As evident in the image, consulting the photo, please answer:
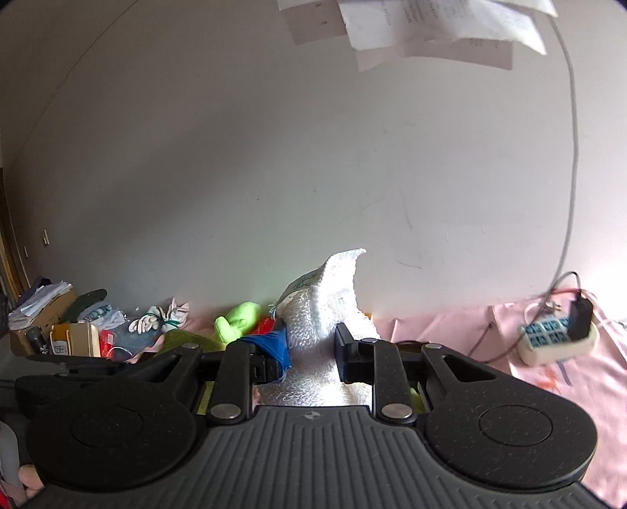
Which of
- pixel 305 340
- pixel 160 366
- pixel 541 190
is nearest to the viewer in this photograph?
pixel 160 366

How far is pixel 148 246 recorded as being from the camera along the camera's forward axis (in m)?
0.837

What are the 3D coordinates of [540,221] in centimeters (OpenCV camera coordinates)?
(50.0, -7.4, 49.8)

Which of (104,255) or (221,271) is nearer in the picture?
(221,271)

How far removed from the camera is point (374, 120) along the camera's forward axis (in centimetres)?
54.7

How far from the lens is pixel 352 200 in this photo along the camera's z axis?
61.5cm

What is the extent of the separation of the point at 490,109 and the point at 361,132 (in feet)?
0.929

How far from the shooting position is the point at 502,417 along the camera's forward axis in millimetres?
47

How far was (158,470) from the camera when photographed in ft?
0.115

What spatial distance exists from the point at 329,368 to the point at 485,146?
0.572 m

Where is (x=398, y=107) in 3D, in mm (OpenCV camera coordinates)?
(174, -300, 524)

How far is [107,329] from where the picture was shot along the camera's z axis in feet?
2.460

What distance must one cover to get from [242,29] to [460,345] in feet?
2.829

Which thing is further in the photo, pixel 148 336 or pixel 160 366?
pixel 148 336

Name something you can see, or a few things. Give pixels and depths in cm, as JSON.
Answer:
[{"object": "power strip", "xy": [557, 341], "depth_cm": 35.4}, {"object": "white fluffy towel", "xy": [333, 298], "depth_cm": 13.7}]

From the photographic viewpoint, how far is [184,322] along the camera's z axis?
841 mm

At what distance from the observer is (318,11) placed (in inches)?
11.85

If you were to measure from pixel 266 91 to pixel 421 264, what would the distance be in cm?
52.3
